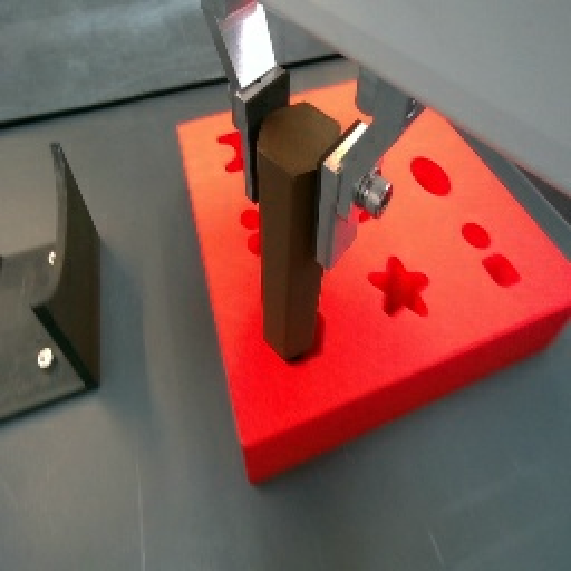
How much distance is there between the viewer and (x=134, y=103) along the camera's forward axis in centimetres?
42.0

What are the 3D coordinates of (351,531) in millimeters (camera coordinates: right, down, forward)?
(41, 106, 197)

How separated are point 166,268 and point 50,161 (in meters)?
0.188

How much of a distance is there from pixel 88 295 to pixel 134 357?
0.049m

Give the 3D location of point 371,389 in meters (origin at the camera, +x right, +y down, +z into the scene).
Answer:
(0.050, 0.042, 0.187)

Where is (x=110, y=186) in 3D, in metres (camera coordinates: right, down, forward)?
(-0.169, -0.074, 0.346)

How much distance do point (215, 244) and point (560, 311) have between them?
0.223 metres

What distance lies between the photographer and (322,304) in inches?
8.41

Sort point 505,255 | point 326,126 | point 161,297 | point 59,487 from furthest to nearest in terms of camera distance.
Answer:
point 161,297 → point 505,255 → point 59,487 → point 326,126

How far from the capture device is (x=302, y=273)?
15.1 centimetres

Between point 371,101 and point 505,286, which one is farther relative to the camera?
point 505,286

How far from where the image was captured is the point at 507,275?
0.232m

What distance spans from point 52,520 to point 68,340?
0.079m

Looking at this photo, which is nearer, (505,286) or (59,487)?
(59,487)

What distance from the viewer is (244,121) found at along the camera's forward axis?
12.9cm

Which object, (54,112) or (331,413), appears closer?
(331,413)

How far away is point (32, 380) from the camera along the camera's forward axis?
9.35 inches

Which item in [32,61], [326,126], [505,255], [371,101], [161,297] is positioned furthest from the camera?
[32,61]

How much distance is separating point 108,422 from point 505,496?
251 mm

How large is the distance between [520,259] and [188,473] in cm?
24.0

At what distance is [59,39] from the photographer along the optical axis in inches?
15.72

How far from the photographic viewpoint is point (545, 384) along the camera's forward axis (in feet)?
0.787

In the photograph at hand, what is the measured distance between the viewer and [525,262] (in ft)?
0.750
